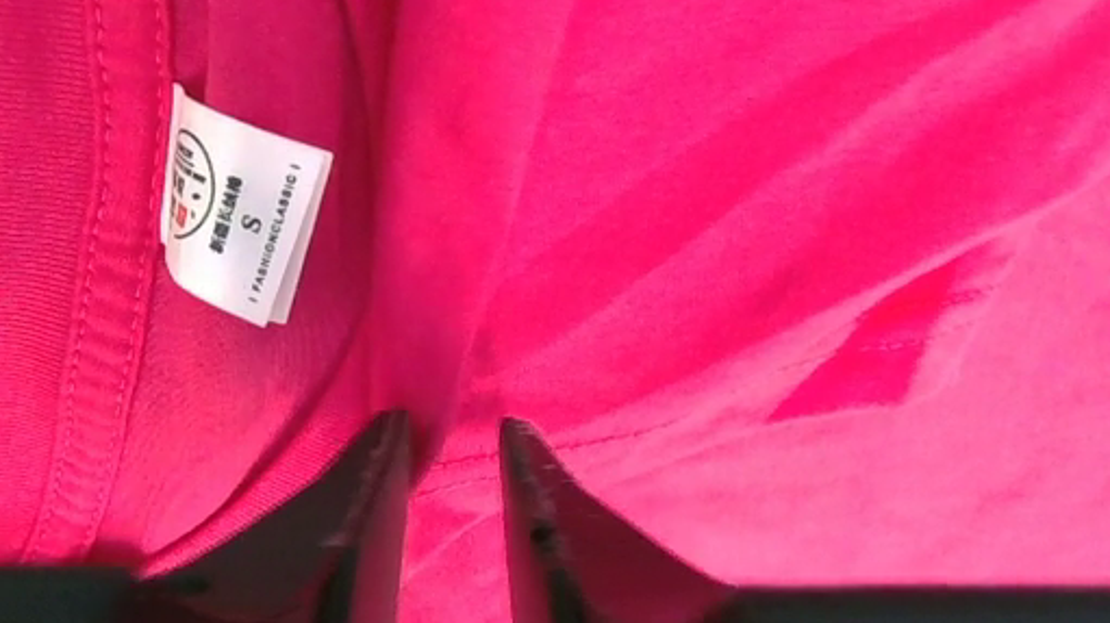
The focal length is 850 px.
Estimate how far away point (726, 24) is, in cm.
13.6
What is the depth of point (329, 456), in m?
0.160
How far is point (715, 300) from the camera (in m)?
0.156
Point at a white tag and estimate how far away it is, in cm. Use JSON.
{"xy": [246, 187], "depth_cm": 11.4}
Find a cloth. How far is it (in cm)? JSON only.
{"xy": [733, 118], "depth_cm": 14.5}
